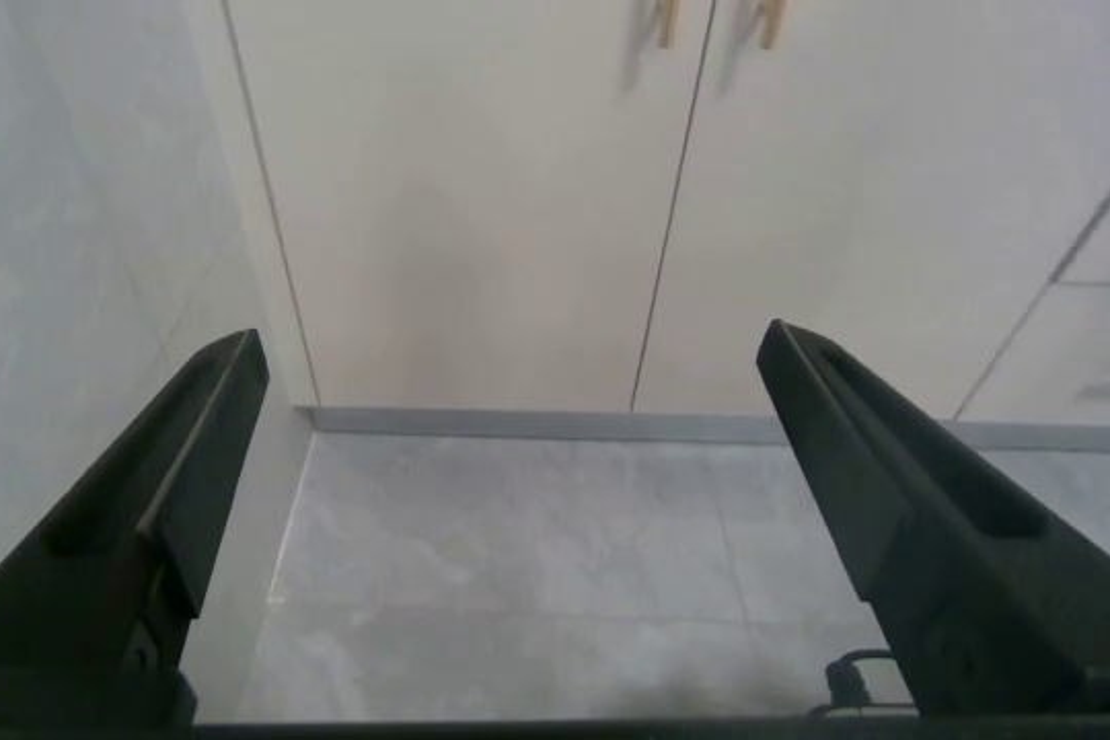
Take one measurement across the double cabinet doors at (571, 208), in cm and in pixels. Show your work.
Actual size ≈ 79.2 cm
Edge pixels: (274, 208), (1094, 208)
Size in pixels = 1094 − 274 = 820 px
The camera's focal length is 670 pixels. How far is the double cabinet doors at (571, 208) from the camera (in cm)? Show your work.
Distance from the camera = focal length × actual size / size in pixels = 670 × 79.2 / 820 = 64.7 cm
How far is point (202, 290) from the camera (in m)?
0.602
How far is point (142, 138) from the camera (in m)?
0.496
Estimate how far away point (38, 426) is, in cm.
39.3
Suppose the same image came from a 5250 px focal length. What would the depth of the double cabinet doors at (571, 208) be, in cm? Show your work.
Distance from the camera = focal length × actual size / size in pixels = 5250 × 79.2 / 820 = 507.1 cm
